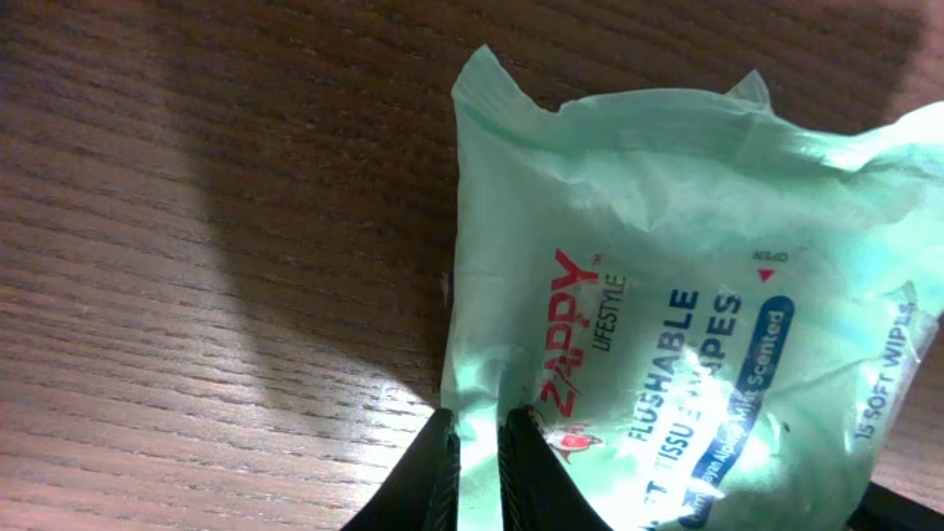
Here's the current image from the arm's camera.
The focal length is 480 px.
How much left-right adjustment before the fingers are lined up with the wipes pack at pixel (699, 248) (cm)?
Right by 3.9 cm
